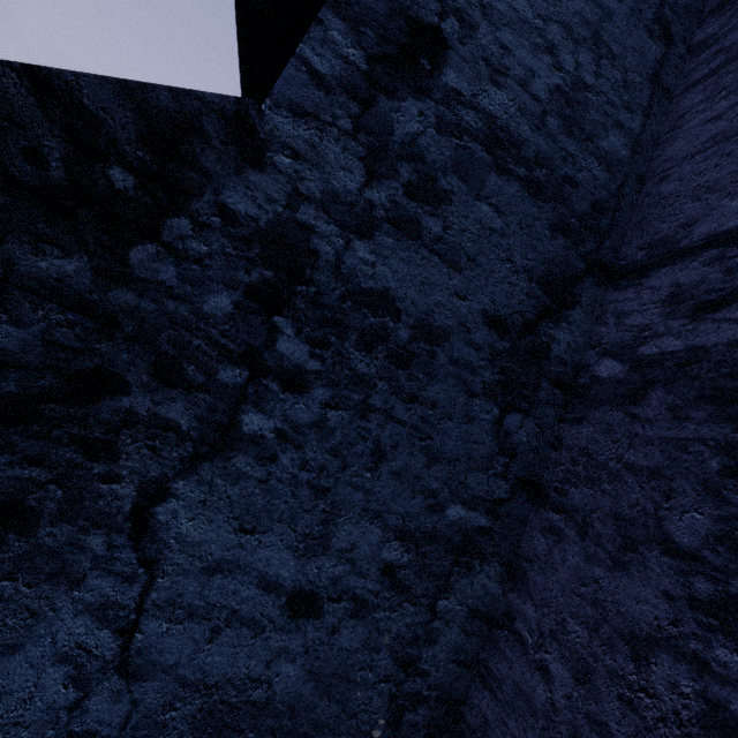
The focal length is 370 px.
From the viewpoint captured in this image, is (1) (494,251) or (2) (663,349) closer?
(2) (663,349)

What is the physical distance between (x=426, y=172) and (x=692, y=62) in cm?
253

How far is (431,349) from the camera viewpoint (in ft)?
6.97

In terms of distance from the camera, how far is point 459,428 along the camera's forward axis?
2.14 metres

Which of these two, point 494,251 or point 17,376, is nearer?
point 17,376

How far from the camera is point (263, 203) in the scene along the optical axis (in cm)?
188

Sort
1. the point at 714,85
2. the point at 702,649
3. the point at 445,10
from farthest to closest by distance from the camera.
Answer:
the point at 714,85
the point at 445,10
the point at 702,649

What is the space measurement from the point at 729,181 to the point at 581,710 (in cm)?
277

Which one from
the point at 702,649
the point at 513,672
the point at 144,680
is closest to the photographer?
the point at 702,649

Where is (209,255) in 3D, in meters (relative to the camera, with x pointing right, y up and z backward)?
(-0.78, 0.55, -1.79)

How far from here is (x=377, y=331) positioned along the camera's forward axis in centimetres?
203

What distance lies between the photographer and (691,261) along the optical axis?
2051 mm

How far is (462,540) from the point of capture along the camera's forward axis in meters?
2.10

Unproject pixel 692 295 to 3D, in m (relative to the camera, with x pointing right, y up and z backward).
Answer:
(1.71, 0.39, -1.95)

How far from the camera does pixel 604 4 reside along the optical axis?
2.66m

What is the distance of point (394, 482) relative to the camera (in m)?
2.01

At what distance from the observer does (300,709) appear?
181cm

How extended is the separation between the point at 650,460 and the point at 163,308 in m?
2.41

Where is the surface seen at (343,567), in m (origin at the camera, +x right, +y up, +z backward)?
(-0.13, -1.03, -1.91)

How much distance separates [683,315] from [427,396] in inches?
55.3

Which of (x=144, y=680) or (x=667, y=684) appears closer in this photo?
(x=667, y=684)

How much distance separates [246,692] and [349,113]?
2996 millimetres

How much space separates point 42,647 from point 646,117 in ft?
15.4
